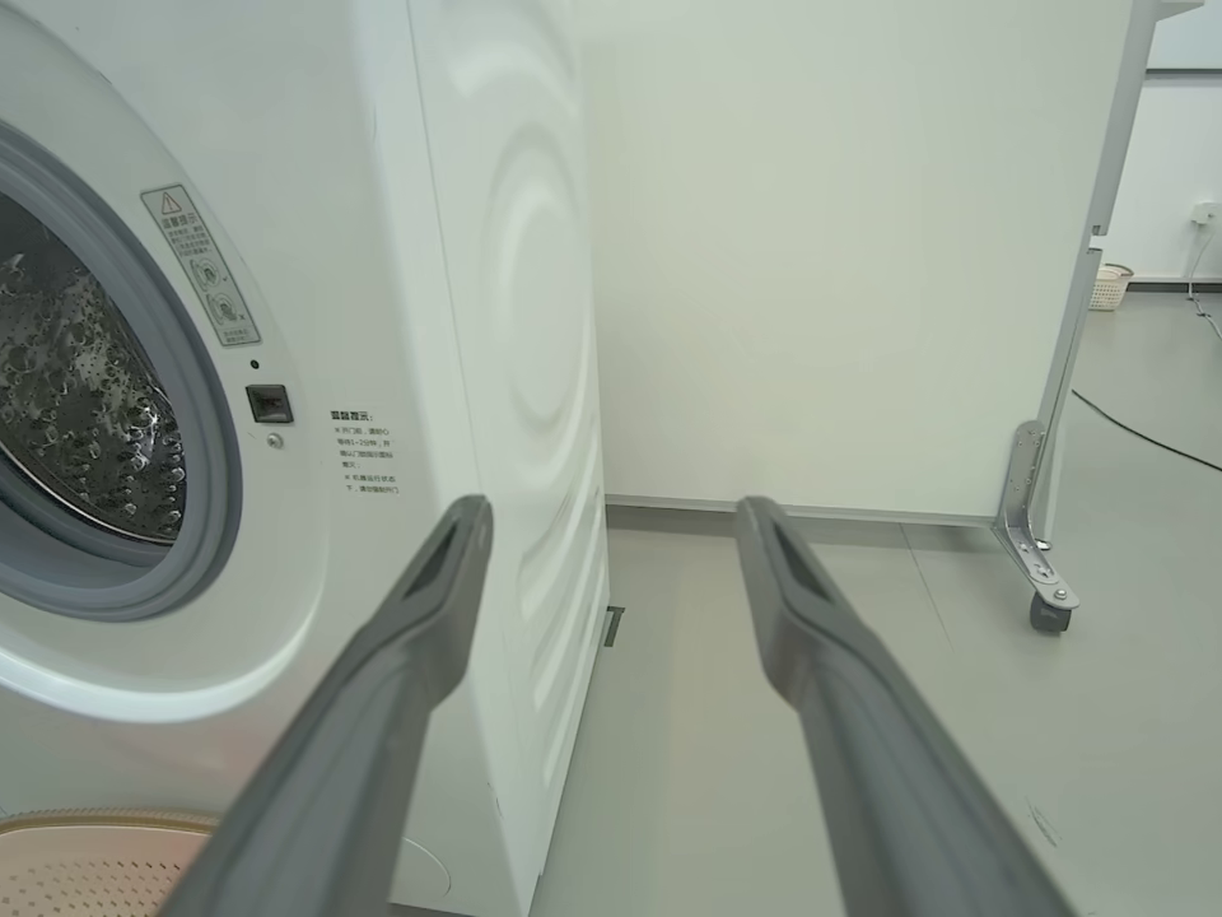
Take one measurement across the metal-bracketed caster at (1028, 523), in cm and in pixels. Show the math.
True size ≈ 26.0 cm
Edges: (1013, 445), (1049, 632)
Size in the image = sqrt((1049 - 1013)^2 + (632 - 445)^2) = 190 px
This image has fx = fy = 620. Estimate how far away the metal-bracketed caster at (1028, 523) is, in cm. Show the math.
Distance = focal length * true size / size in the image = 620 * 26.0 / 190 = 84.8 cm
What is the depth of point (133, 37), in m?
0.256
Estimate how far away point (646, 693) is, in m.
0.769
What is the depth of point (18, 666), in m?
0.484
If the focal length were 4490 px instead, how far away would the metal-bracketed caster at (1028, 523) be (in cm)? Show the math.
Distance = focal length * true size / size in the image = 4490 * 26.0 / 190 = 614.4 cm
